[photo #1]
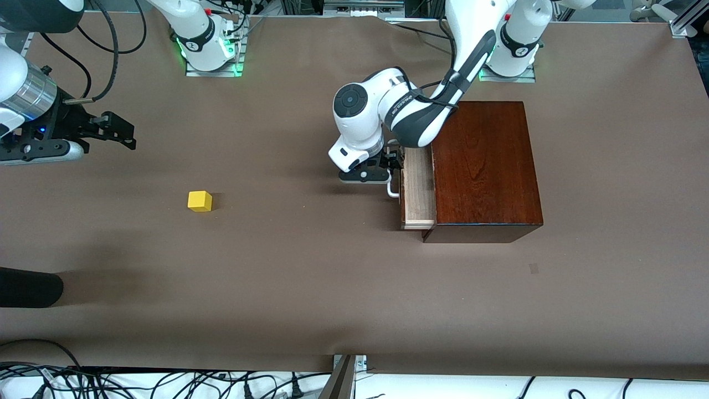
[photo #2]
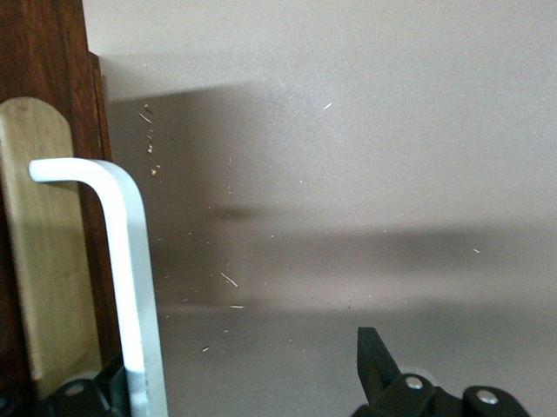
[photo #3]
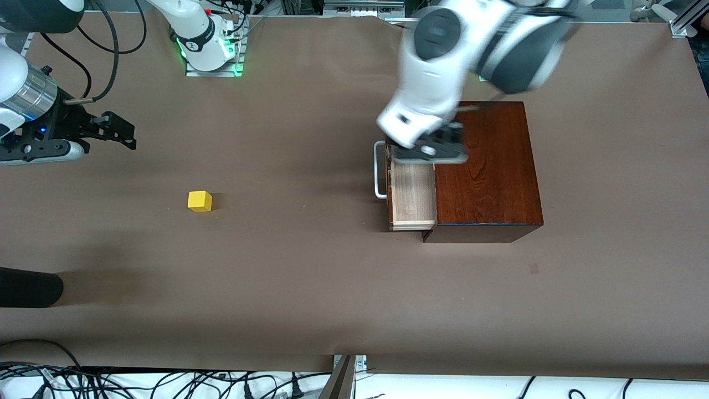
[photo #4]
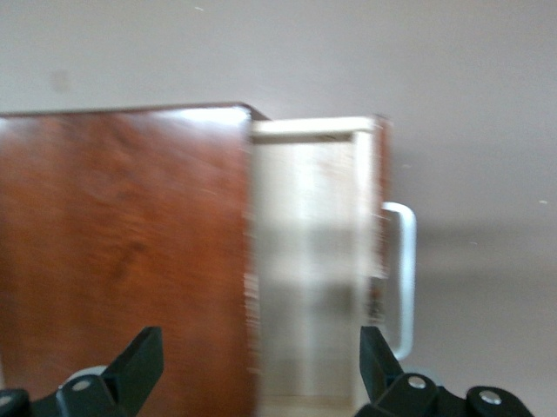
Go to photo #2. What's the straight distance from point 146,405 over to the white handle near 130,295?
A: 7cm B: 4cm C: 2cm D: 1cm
B: 4cm
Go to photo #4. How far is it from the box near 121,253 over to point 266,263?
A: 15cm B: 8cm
A: 15cm
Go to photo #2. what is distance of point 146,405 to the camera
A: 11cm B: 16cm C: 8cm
A: 11cm
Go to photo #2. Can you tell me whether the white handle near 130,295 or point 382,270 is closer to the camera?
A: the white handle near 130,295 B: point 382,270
A: the white handle near 130,295
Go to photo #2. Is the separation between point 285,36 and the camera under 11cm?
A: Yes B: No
B: No
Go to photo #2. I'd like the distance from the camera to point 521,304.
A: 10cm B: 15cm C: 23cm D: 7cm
C: 23cm
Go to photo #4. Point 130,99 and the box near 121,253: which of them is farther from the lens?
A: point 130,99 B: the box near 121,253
A: point 130,99
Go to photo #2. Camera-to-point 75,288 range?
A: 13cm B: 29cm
A: 13cm
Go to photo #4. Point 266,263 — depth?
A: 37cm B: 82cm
A: 37cm
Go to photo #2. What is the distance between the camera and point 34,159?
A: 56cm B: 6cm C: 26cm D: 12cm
D: 12cm
